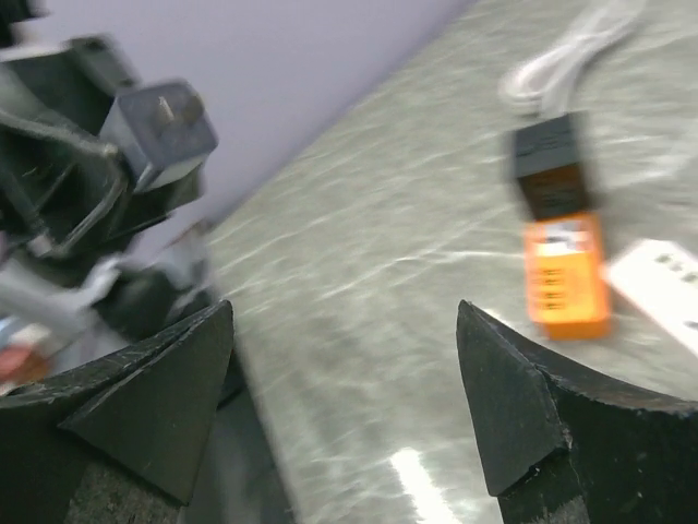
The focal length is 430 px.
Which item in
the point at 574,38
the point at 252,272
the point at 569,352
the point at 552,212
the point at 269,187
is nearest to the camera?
the point at 569,352

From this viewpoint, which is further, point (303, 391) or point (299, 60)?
point (299, 60)

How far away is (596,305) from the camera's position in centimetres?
31.1

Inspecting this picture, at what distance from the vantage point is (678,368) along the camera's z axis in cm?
29.0

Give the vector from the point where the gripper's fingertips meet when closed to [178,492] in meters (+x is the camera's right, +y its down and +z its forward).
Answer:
(-0.039, 0.040, -0.043)

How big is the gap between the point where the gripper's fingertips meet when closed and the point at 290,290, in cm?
40.1

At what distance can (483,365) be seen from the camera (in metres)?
0.11

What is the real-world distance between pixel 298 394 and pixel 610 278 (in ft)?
1.00

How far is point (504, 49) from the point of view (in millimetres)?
604

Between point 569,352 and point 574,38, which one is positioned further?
point 574,38

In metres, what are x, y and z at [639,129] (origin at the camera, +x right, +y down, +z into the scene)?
(0.276, -0.127, 0.415)

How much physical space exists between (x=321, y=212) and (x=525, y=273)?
30.6cm

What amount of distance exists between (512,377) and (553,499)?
25 millimetres

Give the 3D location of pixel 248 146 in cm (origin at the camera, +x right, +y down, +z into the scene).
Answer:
(-18.9, -19.5, 74.2)

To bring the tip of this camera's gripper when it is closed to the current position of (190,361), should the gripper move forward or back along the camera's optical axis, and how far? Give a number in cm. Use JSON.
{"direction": "back", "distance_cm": 3.7}

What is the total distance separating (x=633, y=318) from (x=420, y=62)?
1.767 feet

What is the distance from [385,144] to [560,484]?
0.58 meters

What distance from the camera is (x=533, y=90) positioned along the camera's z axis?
48.6cm

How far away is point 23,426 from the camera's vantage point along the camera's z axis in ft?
0.19

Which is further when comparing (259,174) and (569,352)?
(259,174)

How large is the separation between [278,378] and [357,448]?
0.433 feet

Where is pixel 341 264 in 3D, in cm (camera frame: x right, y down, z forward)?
(-1.8, 0.6, 52.2)

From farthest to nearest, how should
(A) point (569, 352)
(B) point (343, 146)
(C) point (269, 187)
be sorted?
(C) point (269, 187) → (B) point (343, 146) → (A) point (569, 352)

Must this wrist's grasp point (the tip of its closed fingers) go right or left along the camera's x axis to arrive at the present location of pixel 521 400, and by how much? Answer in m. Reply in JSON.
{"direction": "right", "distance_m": 0.039}

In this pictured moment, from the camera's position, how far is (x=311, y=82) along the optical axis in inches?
28.69

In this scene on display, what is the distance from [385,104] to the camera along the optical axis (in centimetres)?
68.3

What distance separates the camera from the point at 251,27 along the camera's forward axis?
2.128 ft
